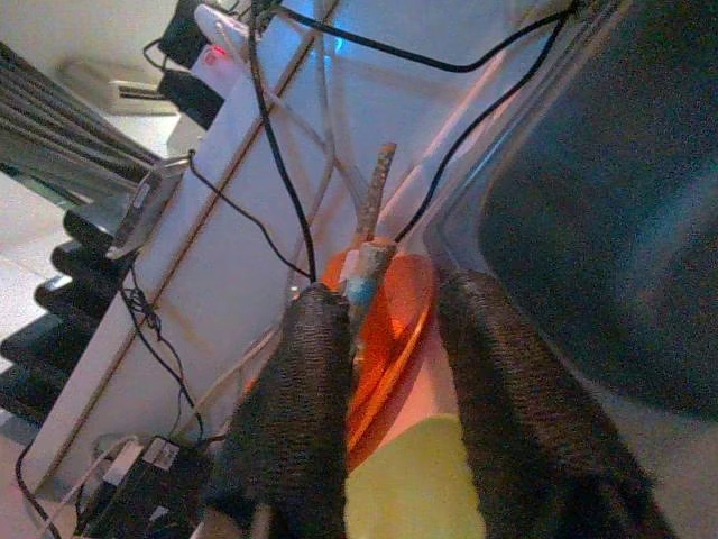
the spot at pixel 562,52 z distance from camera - 39.4 centimeters
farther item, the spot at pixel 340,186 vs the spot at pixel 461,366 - the spot at pixel 340,186
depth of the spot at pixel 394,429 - 26.4 centimeters
